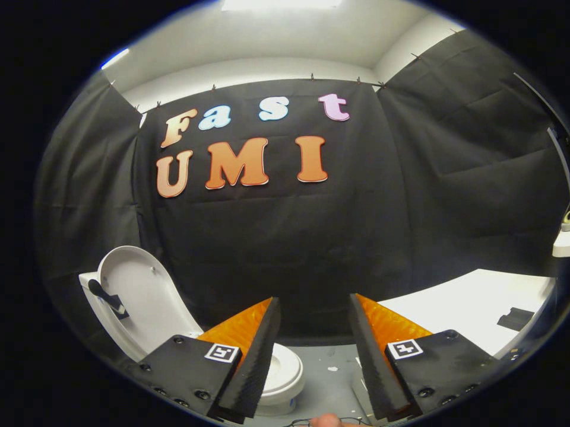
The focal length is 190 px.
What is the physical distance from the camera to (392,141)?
102.6 cm

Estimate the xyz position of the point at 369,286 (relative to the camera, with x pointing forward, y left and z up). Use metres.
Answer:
(0.982, -0.478, -0.493)

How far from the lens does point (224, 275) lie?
1.128 metres

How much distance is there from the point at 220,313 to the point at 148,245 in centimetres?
78.1

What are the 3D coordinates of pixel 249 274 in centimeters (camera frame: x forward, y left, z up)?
(109.4, 22.3, -41.3)

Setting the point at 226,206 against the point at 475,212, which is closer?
the point at 475,212

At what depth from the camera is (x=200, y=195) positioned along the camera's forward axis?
116.2 cm

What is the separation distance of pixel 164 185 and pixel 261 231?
85.3 cm

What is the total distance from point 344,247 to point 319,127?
84.9 centimetres

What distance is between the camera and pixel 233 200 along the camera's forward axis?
3.699 ft

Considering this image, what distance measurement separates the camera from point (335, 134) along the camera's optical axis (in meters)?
1.085

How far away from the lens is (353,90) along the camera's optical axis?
110.6 centimetres

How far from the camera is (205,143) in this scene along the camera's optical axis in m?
1.186

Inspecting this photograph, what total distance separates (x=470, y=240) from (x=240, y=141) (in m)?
1.544

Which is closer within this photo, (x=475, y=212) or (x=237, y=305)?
(x=475, y=212)

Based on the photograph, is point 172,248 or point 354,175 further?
point 172,248

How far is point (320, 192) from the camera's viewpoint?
106.7cm
